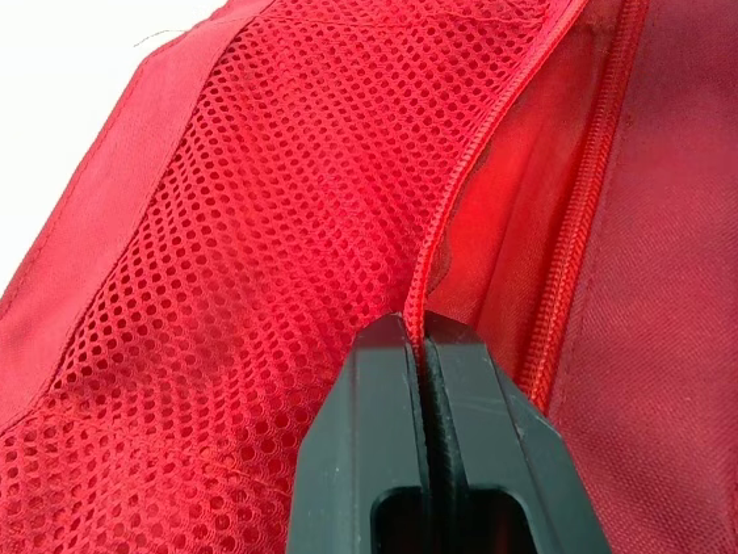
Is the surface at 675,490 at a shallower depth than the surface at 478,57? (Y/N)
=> Y
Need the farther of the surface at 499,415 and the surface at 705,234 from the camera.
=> The surface at 705,234
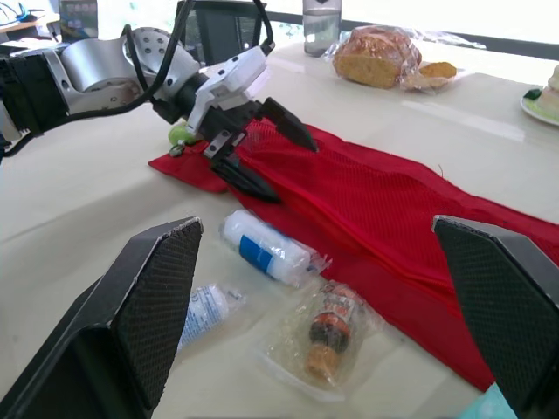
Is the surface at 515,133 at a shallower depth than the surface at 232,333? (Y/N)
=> N
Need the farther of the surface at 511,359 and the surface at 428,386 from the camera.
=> The surface at 428,386
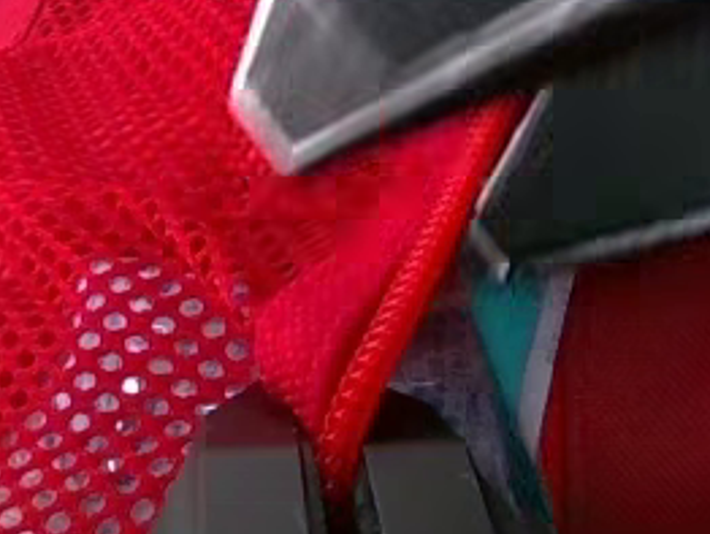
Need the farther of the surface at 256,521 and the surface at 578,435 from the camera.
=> The surface at 578,435
